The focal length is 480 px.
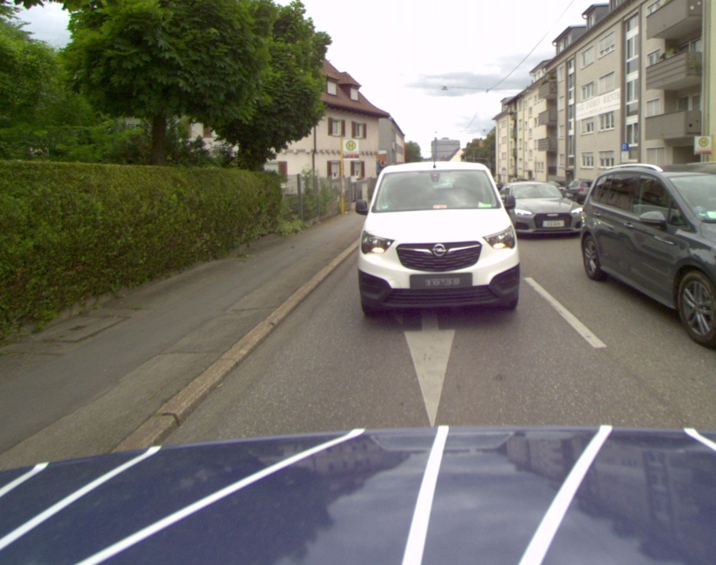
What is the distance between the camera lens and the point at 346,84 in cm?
3363

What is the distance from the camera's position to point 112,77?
6.47 meters

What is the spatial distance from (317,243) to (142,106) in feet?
20.2

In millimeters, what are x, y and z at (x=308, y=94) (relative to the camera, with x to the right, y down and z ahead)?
(-1060, -4244, 10632)

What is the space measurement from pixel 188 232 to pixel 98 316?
6.16 ft

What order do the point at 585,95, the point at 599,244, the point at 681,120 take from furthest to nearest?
1. the point at 585,95
2. the point at 681,120
3. the point at 599,244

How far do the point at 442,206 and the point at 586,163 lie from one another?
34129 mm

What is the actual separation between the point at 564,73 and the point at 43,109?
137ft

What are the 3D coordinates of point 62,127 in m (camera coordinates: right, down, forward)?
(-6.68, -3.70, 12.10)

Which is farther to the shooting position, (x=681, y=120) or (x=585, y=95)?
(x=585, y=95)

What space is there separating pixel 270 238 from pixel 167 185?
496cm

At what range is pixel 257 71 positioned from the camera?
738cm

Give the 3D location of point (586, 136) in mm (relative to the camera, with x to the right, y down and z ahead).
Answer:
(18621, -11550, 35075)

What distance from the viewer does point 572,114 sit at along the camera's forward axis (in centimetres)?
3919

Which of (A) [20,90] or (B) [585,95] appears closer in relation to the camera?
(A) [20,90]

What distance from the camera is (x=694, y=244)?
3809 mm

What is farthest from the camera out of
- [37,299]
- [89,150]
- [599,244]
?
[89,150]

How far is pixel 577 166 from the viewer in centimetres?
3786

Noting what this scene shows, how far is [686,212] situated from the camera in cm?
477

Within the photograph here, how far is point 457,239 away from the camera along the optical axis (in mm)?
4993

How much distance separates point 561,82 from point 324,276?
1676 inches

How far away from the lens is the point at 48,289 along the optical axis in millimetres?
5371

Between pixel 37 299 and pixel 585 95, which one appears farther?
pixel 585 95
